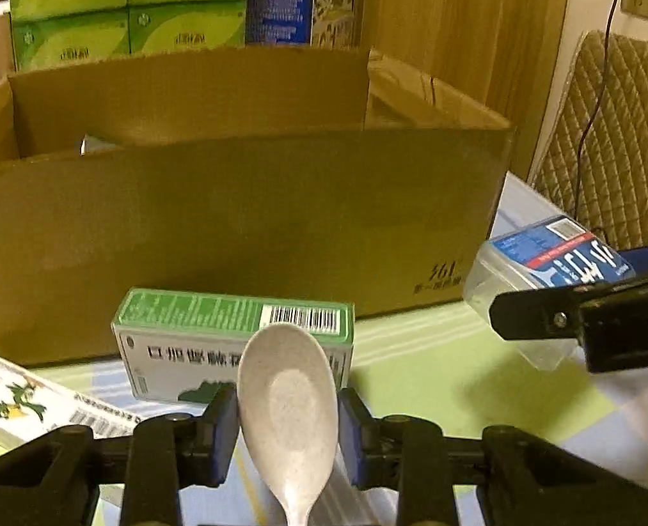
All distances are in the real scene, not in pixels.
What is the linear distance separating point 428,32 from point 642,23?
0.47 meters

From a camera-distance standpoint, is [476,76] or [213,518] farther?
[476,76]

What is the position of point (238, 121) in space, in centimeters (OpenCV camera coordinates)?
(-8.0, -13.7, 43.8)

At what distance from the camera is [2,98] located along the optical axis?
0.31m

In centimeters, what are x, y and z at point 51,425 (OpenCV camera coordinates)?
(-13.4, 8.0, 19.9)

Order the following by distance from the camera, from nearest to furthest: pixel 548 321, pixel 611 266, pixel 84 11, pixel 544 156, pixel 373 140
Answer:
1. pixel 548 321
2. pixel 611 266
3. pixel 373 140
4. pixel 84 11
5. pixel 544 156

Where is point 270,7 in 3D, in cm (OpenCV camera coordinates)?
(-6.2, -32.1, 53.5)

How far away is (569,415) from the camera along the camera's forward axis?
26.6cm

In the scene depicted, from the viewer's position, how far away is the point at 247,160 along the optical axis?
22.5 centimetres

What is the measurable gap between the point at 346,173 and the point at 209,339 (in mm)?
110

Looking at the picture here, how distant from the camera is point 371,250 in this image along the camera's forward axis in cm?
28.5

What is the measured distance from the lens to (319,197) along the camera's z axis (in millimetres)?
251

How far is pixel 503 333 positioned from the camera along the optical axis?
0.17m

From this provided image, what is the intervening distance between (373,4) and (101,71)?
1.737 feet

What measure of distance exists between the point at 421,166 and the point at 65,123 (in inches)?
12.76

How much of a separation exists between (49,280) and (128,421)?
0.09 metres

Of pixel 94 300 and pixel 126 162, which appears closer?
pixel 126 162

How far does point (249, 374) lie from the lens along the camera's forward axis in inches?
5.39

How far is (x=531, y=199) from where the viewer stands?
0.51m

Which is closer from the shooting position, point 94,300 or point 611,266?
point 611,266

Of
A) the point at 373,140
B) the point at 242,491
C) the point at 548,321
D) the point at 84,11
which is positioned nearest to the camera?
the point at 548,321

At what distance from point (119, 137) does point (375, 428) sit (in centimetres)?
39.8

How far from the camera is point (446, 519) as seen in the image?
0.06m
